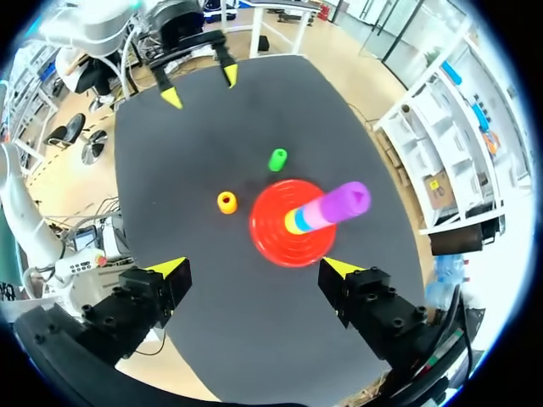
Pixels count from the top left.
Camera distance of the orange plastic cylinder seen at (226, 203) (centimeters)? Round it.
31
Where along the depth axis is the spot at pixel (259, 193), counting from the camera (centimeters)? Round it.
36
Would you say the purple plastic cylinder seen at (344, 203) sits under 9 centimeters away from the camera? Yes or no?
No.
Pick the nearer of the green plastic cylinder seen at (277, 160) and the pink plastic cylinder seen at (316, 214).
pink plastic cylinder
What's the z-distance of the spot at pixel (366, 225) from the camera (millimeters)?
364
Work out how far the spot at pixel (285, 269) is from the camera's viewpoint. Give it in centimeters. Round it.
32
